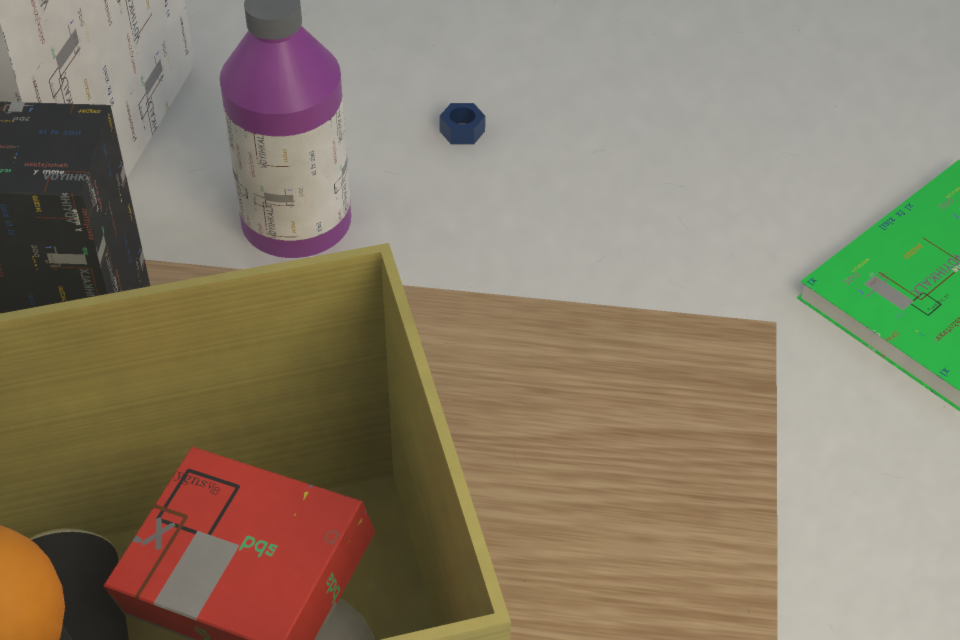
estimated 3D distance, the nut at column 459, row 130 to the point at column 53, row 135:
31 cm
the box at column 240, row 554 z-depth:
65 cm
proximity winner the point at column 121, row 536 vs the nut at column 459, row 130:
the point at column 121, row 536
sensor-to-bottle at column 286, row 134 distance:
84 cm
closer to viewer the point at column 525, row 143 vs the point at column 53, row 135:
the point at column 53, row 135
depth order the point at column 136, row 279 vs the point at column 245, row 615 - farther:
the point at column 136, row 279
depth at the point at column 405, row 611:
75 cm
distance camera to the point at column 97, row 579:
71 cm
